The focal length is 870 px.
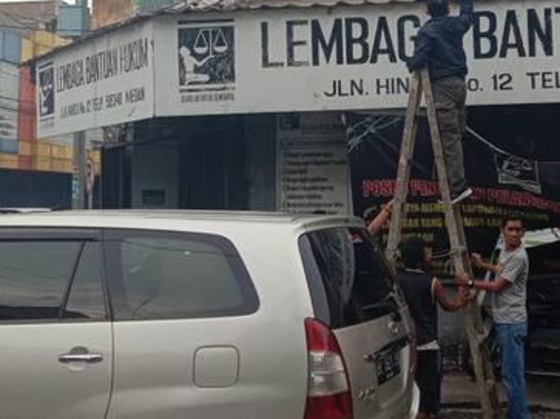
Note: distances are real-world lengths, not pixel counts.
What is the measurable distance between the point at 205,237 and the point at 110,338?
1.89 ft

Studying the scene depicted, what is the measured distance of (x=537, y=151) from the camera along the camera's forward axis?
363 inches

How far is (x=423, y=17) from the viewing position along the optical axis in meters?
8.11

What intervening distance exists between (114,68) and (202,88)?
4.22ft

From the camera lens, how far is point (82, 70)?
9.96 metres

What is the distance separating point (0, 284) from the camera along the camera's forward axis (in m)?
4.14

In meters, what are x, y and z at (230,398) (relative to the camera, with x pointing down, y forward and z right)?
(0.76, 3.63, -0.19)

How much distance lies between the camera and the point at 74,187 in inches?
596

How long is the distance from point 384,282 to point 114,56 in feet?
18.7

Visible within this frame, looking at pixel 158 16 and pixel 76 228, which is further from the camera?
pixel 158 16

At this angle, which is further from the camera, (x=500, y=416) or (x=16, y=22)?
(x=16, y=22)

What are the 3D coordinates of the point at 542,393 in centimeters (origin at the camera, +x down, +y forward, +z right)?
(168, 790, 239)

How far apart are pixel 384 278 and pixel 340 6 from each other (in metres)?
4.35

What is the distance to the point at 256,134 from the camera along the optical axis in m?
10.0

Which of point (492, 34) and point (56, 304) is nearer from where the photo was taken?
point (56, 304)

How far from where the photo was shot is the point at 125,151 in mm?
11908

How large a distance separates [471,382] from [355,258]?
15.3 ft

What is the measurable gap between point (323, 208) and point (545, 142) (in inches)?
100

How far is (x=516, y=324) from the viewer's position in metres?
6.59

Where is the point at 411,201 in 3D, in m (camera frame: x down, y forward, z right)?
(-0.09, 8.92, 1.35)

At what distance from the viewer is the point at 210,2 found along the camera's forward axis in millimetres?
10345

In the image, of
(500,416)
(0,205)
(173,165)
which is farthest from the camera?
(0,205)

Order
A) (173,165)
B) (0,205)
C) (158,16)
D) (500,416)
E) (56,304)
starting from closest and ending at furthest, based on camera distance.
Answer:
(56,304)
(500,416)
(158,16)
(173,165)
(0,205)
